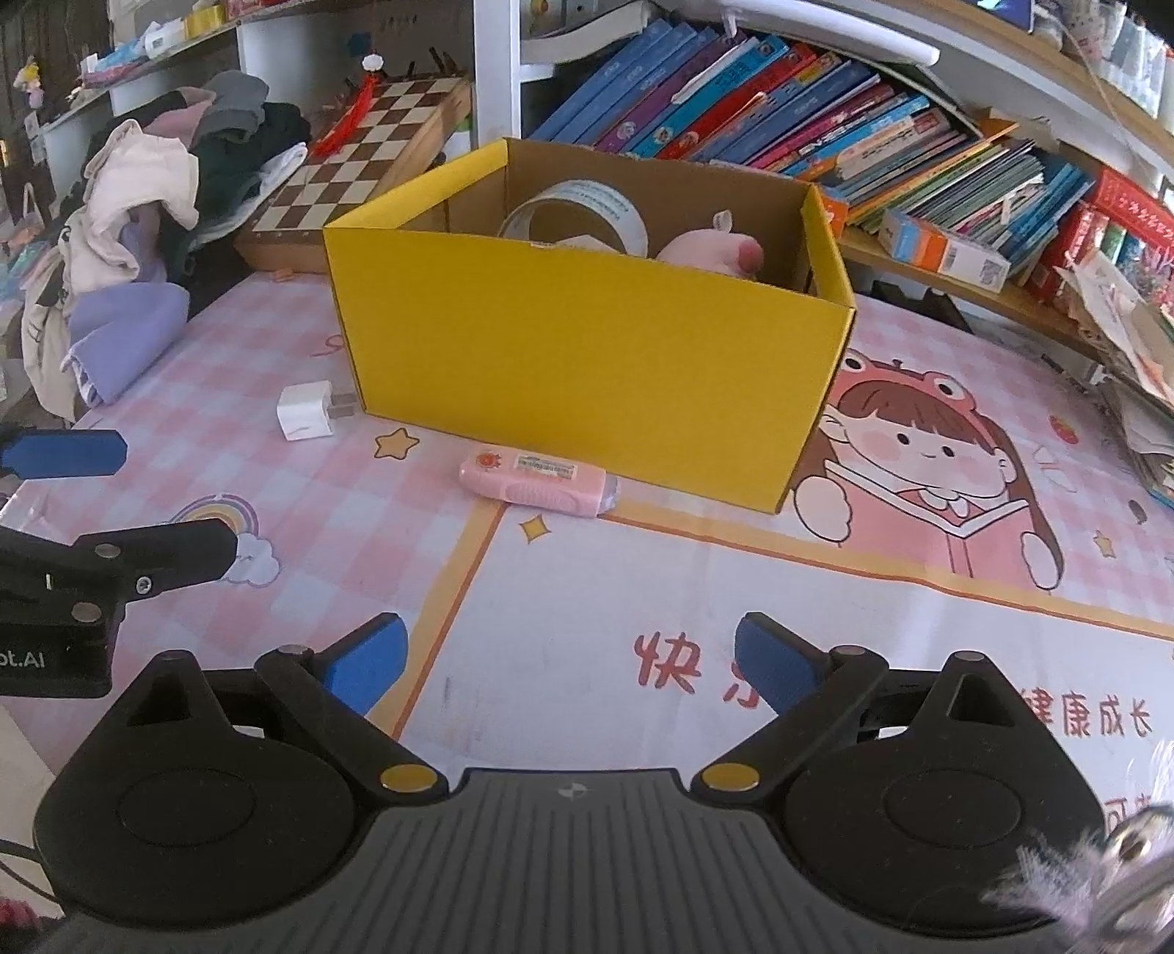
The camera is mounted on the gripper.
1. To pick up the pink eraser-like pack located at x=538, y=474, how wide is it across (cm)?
2.5 cm
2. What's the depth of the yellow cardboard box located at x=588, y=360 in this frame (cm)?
22.9 cm
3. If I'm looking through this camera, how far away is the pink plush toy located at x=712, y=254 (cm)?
30.9 cm
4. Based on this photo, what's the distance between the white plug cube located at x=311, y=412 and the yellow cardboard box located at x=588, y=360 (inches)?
6.2 in
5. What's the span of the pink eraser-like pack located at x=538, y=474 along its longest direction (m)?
0.073 m
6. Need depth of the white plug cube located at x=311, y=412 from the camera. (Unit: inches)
10.9 in
